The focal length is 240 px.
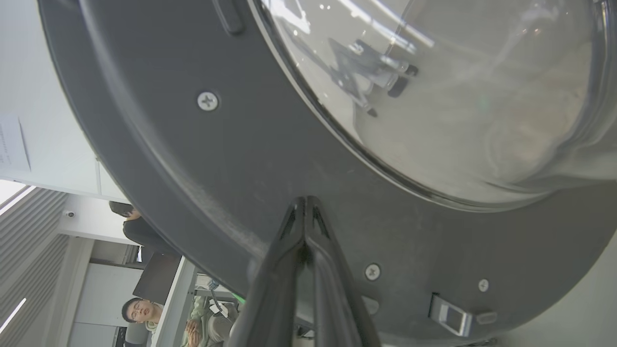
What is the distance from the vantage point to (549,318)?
0.389 m

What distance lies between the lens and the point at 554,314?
38.6 cm
